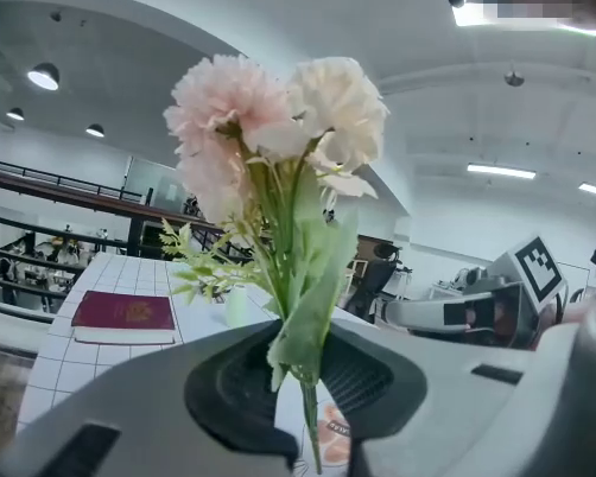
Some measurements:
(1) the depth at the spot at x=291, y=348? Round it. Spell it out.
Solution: nine centimetres
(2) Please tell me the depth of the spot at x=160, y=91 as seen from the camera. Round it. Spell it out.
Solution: two hundred thirty-one centimetres
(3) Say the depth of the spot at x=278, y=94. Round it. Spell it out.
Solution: eight centimetres
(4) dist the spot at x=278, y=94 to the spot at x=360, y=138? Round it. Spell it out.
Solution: five centimetres
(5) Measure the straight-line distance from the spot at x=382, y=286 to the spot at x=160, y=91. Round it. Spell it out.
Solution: four hundred eighty centimetres
